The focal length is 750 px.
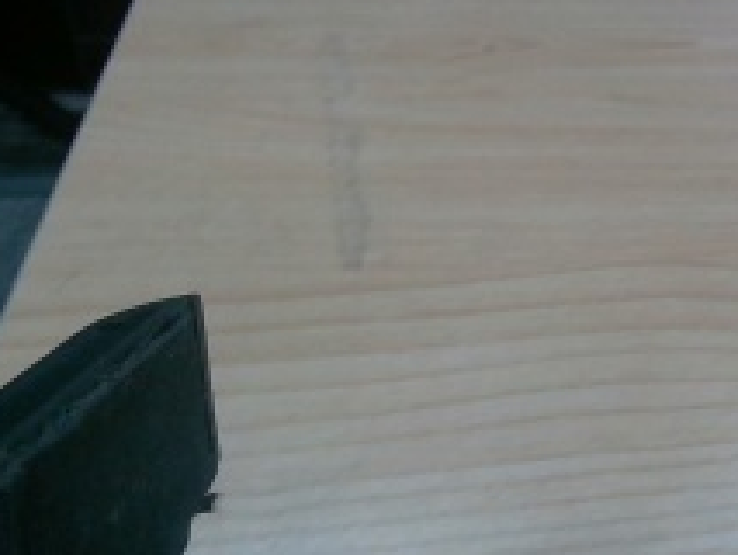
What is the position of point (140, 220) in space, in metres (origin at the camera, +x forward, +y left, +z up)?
(0.218, 0.061, 0.015)

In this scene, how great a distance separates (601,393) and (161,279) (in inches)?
4.39

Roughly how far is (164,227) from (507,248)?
3.66 inches

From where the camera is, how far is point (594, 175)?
23.3 centimetres

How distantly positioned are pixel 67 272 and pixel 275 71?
0.12m

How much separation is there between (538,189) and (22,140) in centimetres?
116.3

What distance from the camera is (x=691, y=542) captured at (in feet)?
0.43

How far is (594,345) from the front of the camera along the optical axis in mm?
174

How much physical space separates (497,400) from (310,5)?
0.24 m

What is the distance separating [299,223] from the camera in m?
0.22

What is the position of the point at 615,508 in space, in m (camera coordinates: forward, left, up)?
(0.139, -0.048, -0.045)

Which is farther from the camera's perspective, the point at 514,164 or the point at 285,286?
the point at 514,164

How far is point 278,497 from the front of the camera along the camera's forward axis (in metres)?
0.15

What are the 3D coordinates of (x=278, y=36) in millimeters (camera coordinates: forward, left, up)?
(316, 34, 97)

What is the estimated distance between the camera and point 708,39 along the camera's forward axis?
12.59 inches

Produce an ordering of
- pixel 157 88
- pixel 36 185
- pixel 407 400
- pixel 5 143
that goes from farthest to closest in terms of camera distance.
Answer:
1. pixel 5 143
2. pixel 36 185
3. pixel 157 88
4. pixel 407 400

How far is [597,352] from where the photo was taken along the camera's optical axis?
172 mm

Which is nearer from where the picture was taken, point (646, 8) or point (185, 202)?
point (185, 202)

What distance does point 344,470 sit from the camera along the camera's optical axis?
150 mm

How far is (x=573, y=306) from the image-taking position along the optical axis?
0.18 metres

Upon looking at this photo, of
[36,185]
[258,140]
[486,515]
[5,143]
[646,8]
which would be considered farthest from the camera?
[5,143]

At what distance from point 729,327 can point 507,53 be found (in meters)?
0.17
